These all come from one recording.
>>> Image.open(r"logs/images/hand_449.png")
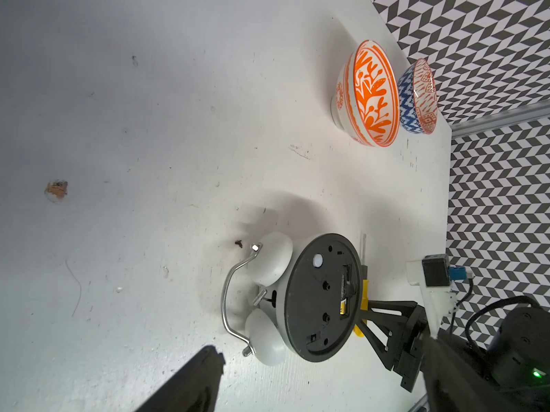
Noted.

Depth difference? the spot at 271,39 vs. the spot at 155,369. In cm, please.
about 8.7 centimeters
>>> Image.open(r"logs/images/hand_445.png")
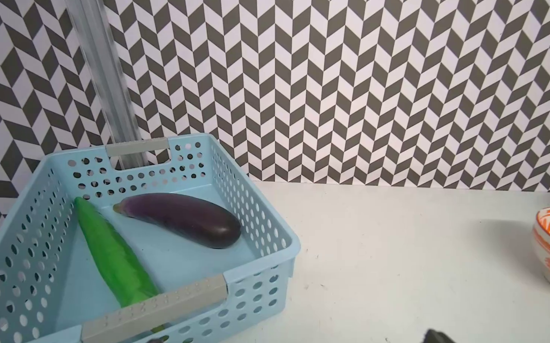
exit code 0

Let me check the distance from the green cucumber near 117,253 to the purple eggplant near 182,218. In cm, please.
about 7.5 centimeters
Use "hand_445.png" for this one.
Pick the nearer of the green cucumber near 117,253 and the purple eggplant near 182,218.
the green cucumber
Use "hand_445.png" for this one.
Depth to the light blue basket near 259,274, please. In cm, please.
about 18.0 centimeters
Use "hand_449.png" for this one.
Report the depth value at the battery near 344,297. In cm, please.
about 24.9 centimeters
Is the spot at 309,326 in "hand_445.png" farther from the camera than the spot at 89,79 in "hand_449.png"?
yes
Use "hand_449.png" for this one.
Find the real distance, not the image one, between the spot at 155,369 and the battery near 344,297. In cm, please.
about 18.4 centimeters
